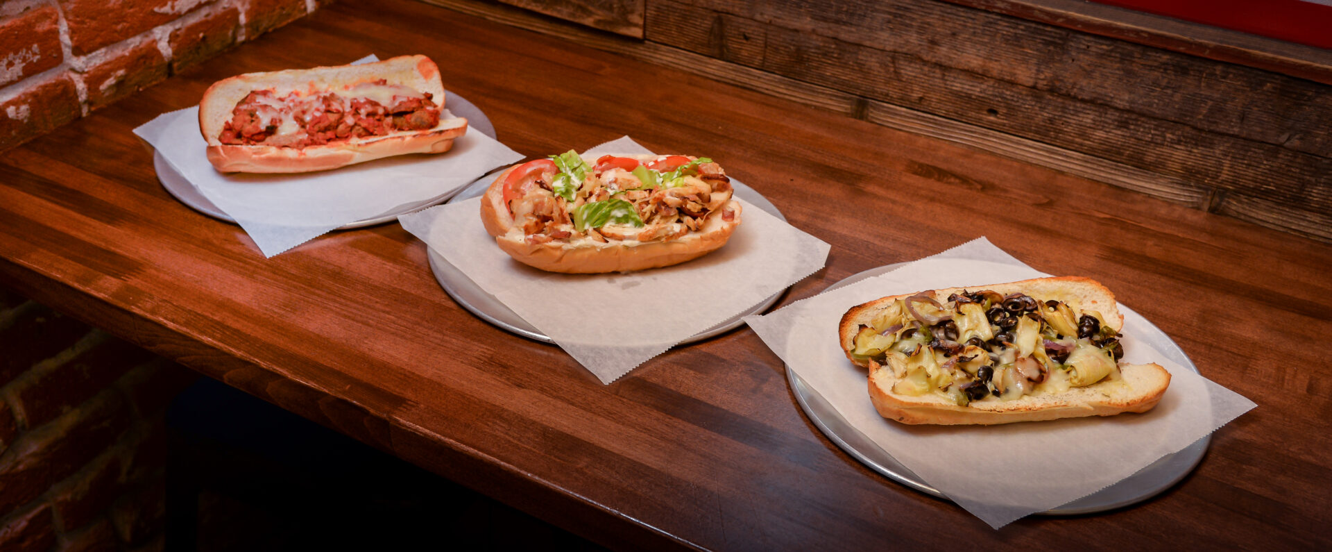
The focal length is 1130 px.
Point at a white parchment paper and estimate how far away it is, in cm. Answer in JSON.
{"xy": [997, 450], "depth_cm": 73.3}
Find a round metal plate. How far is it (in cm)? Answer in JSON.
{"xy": [1090, 503], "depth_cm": 70.1}
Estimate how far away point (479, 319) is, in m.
0.862
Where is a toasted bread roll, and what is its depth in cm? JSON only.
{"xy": [998, 355], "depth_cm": 77.0}
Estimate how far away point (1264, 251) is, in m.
0.994
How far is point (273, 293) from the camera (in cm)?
87.5
